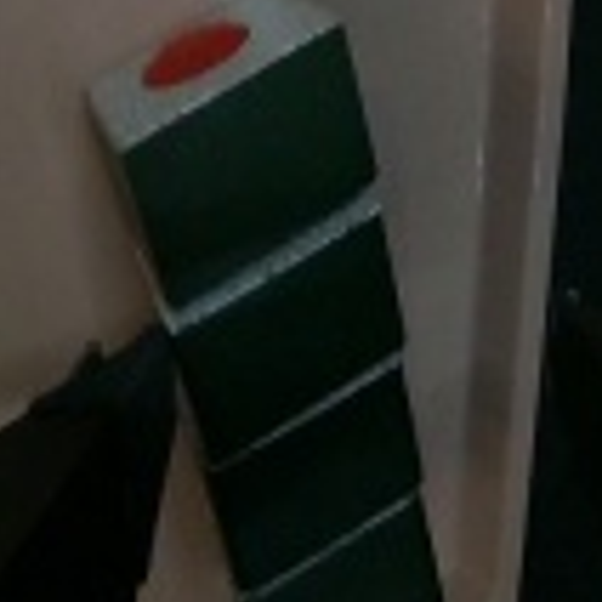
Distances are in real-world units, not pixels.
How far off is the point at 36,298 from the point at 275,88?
0.204 ft

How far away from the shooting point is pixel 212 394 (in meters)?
0.14

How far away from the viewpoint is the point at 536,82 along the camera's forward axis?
173 millimetres

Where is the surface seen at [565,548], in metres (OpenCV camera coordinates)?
(0.067, 0.047, 0.225)

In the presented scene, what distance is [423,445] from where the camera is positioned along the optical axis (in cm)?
20.1

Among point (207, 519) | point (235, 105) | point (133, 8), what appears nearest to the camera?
point (235, 105)

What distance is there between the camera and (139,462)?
12.4cm

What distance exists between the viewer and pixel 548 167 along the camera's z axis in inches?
6.98

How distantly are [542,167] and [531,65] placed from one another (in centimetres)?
1.6

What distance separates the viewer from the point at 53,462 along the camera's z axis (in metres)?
0.10

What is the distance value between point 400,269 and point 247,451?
0.182 ft

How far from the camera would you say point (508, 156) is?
181 millimetres

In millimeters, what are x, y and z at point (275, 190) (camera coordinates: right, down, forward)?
(-4, -13, 136)

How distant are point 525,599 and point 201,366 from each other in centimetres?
12.3

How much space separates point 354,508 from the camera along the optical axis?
156 mm

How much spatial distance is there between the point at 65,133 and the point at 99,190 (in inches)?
0.39

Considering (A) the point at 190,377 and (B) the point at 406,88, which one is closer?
(A) the point at 190,377

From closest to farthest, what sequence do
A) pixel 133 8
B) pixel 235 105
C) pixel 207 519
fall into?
pixel 235 105
pixel 133 8
pixel 207 519

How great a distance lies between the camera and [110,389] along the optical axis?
116 mm

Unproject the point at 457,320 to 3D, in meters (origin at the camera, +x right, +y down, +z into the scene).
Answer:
(0.034, 0.003, 0.194)

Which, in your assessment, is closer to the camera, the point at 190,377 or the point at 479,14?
the point at 190,377

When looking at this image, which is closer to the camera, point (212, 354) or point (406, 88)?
point (212, 354)

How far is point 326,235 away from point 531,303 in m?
0.06
